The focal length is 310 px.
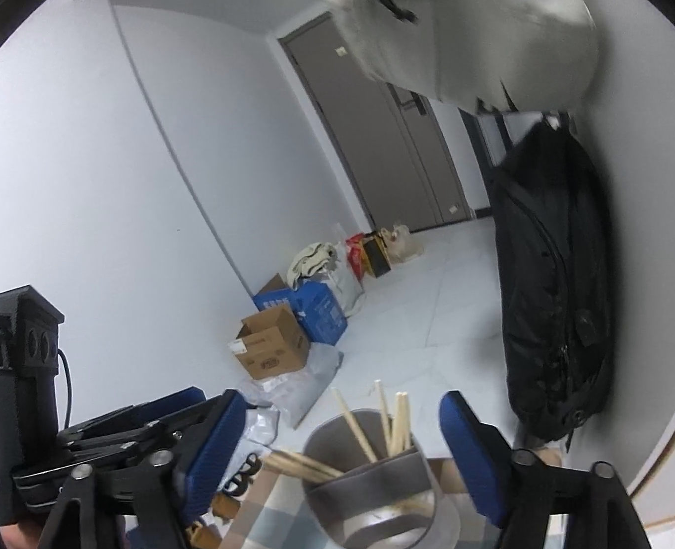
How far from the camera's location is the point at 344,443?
0.799 feet

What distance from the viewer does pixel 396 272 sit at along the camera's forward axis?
76.02 inches

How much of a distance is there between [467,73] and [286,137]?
2.013 meters

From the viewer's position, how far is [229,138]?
1529 millimetres

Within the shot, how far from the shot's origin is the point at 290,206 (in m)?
1.878

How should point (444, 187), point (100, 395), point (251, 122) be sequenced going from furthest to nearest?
point (444, 187) > point (251, 122) > point (100, 395)

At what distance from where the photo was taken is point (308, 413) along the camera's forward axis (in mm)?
1112

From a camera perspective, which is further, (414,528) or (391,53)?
(391,53)

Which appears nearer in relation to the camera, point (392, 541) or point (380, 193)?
point (392, 541)

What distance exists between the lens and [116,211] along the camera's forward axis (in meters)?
0.945

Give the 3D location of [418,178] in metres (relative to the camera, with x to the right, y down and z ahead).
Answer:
(0.627, -0.765, 2.270)

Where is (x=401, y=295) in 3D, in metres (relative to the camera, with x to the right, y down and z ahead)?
(0.348, 0.114, 1.644)

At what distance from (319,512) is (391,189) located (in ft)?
7.948

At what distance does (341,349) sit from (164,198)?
1070mm

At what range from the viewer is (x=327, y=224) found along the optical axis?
2.209 metres

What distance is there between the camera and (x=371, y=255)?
1.954 meters

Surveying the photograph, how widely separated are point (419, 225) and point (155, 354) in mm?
2146

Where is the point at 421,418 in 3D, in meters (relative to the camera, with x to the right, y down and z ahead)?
(0.271, 0.457, 0.876)

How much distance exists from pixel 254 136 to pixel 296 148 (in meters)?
0.411

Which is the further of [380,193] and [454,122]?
[380,193]

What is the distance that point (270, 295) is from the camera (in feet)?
4.606

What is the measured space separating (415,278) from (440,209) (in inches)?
34.13

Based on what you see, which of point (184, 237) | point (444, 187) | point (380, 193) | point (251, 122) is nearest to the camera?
point (184, 237)
